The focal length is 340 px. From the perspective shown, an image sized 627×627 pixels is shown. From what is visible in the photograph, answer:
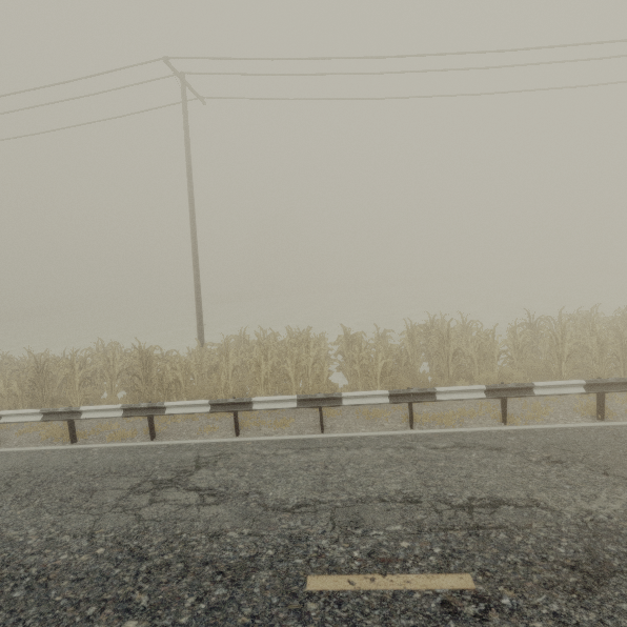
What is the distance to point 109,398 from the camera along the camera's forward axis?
385 inches

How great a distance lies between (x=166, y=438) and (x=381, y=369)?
18.7 feet

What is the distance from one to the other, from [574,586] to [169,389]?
10.2 meters

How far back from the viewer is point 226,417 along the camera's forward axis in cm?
906

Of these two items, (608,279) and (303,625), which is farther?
(608,279)

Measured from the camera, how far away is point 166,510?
5.09 meters

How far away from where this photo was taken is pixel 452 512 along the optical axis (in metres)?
4.64

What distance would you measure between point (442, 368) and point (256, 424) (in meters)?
5.79

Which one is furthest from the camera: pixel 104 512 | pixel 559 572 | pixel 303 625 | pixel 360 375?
pixel 360 375

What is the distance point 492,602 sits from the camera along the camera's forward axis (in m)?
3.39

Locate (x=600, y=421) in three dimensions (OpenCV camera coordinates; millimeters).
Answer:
(6142, 2318, 7342)

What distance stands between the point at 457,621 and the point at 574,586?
1328 millimetres

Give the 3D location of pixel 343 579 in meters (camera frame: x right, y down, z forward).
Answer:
(0.32, 2.92, 3.75)

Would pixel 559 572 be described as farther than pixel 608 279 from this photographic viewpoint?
No

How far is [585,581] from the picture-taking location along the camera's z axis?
3541 mm

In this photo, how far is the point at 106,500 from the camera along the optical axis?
215 inches

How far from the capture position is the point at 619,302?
26709 millimetres

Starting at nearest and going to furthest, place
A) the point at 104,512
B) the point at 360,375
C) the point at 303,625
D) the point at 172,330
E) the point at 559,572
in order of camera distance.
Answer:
the point at 303,625 → the point at 559,572 → the point at 104,512 → the point at 360,375 → the point at 172,330

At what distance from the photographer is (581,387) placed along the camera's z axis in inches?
282

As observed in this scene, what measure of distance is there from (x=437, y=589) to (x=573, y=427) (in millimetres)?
5218
